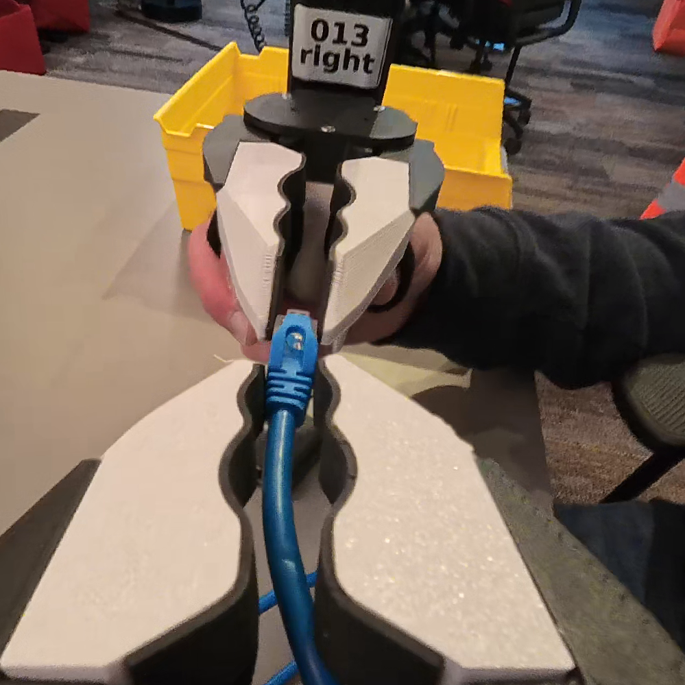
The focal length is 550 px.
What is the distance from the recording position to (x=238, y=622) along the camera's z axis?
0.066 m

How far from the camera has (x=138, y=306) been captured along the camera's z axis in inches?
17.00

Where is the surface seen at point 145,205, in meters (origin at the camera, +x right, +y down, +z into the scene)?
(-0.201, -0.130, 0.547)

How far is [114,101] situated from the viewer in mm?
727

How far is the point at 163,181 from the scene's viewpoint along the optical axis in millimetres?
587

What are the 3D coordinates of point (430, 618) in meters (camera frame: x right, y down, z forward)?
(0.010, 0.034, 0.066)

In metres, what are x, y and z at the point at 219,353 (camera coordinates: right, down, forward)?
(-0.096, 0.012, 0.404)

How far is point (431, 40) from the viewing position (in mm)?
2987

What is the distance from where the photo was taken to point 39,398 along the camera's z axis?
347mm

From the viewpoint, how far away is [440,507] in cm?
8.3

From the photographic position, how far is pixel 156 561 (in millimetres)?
70

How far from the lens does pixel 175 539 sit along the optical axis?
0.073 metres
